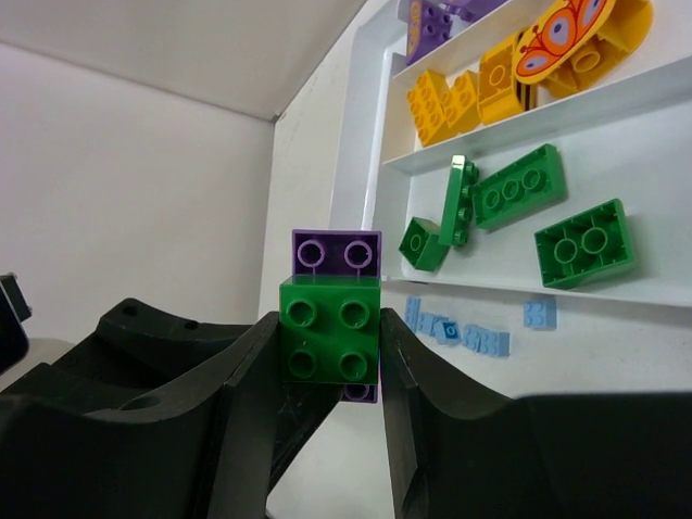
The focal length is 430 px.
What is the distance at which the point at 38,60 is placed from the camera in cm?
77.5

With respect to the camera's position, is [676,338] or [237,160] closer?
[676,338]

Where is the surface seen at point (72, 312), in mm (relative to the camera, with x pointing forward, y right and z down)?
(750, -482, 93)

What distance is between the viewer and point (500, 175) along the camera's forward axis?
0.283 meters

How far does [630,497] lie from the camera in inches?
1.14

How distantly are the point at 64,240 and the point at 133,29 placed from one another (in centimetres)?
37.8

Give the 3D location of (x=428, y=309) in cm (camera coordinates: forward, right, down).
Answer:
(35.6, 6.8, 4.2)

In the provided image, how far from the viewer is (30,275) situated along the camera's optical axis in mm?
729

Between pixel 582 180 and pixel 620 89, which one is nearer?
pixel 620 89

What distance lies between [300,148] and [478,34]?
0.457 meters

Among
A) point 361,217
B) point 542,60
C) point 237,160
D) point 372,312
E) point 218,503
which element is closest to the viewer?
point 218,503

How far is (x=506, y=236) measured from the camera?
0.287 meters

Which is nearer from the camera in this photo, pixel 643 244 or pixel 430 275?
pixel 643 244

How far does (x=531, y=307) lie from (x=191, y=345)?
19.3 centimetres

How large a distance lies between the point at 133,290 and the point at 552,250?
0.767m

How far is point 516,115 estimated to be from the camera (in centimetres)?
25.2

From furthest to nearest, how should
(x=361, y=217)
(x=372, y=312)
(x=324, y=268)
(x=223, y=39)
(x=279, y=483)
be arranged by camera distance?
1. (x=223, y=39)
2. (x=279, y=483)
3. (x=361, y=217)
4. (x=324, y=268)
5. (x=372, y=312)

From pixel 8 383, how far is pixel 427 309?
10.88 inches

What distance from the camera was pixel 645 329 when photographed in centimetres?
20.4

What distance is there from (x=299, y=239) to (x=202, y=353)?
0.249 ft

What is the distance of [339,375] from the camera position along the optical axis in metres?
0.138

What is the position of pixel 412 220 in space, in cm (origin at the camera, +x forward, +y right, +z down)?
(34.5, 5.3, -3.1)

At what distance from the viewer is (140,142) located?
0.840 meters
